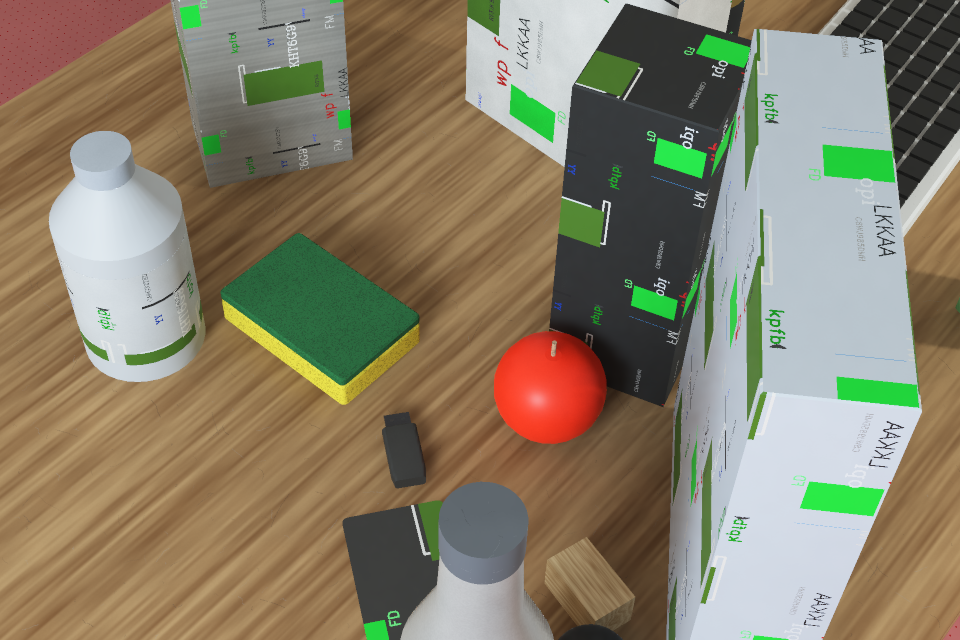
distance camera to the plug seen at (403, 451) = 30 in
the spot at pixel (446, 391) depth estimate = 31 in
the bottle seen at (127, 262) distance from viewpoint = 29 in
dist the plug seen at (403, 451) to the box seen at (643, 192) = 8 in
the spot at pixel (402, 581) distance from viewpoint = 28 in
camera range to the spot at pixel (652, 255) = 28 in
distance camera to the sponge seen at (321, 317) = 32 in
